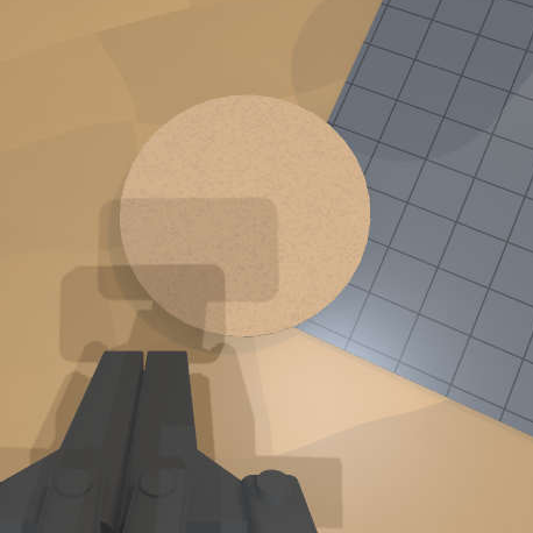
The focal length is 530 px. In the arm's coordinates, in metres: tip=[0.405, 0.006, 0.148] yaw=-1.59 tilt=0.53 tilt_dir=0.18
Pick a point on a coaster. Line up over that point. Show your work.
Coaster: pixel (244, 215)
Spot straight below the gripper: (197, 377)
Gap right in the image ≈ 0.020 m
Gap up in the image ≈ 0.063 m
Image right, in the arm's axes = (cos(yaw), sin(yaw)) = (cos(-1.59), sin(-1.59)) = (-0.019, -1.000)
Image up, in the arm's axes = (-sin(yaw), cos(yaw)) = (1.000, -0.019)
Move = gap right * image right + gap up * image up = 0.020 * (-0.019, -1.000) + 0.063 * (1.000, -0.019) = (0.063, -0.021) m
Goal = tip + move = (0.405, 0.006) + (0.063, -0.021) = (0.468, -0.015) m
Distance to move = sqrt(0.063^2 + (-0.021)^2) = 0.066 m
Lined up to begin with (within 0.02 m)? 0.066 >= 0.02, so no
